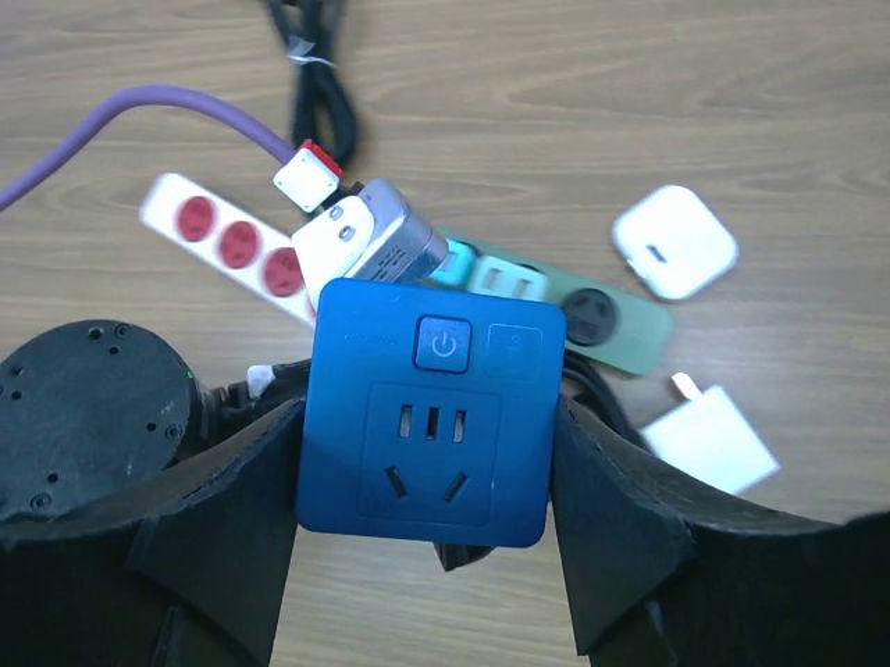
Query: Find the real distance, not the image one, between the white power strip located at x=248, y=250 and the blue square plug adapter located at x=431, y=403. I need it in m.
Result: 0.315 meters
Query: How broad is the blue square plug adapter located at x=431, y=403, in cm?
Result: 5.7 centimeters
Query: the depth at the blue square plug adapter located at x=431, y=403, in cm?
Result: 12.7 centimeters
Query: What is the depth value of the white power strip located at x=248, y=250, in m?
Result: 0.398 meters
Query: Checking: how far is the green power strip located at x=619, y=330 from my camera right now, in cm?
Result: 33.5 centimeters
